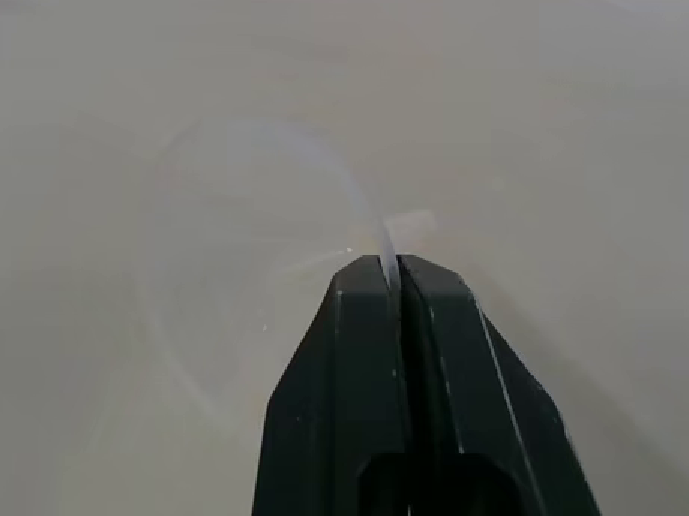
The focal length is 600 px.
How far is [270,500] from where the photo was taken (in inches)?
2.32

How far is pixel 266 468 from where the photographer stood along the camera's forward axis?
61 millimetres

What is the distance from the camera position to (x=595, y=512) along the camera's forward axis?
0.192 feet

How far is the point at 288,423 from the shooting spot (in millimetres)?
63

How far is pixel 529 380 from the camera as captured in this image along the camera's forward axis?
6.6cm

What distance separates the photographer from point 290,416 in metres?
0.064

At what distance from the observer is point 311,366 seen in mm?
68
